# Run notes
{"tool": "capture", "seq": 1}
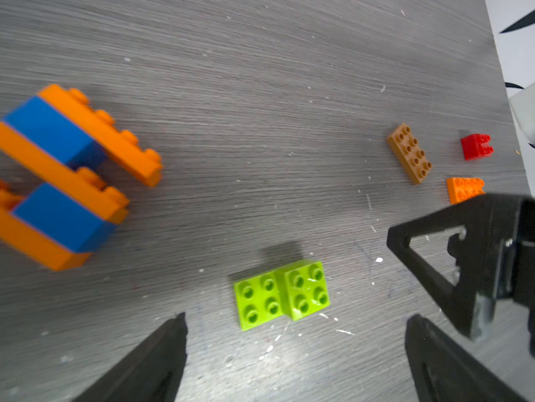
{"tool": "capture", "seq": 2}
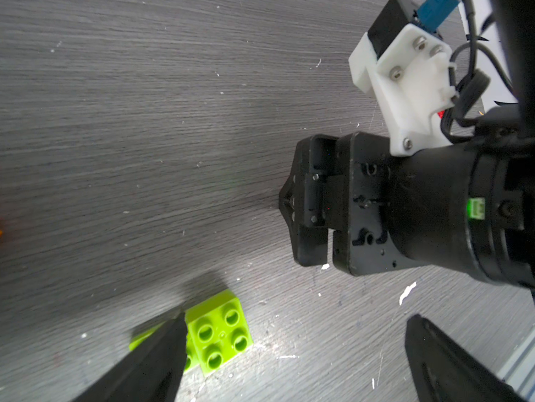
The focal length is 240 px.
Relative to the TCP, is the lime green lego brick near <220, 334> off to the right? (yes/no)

No.

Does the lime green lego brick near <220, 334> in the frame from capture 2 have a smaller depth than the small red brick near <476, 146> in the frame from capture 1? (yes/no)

Yes.

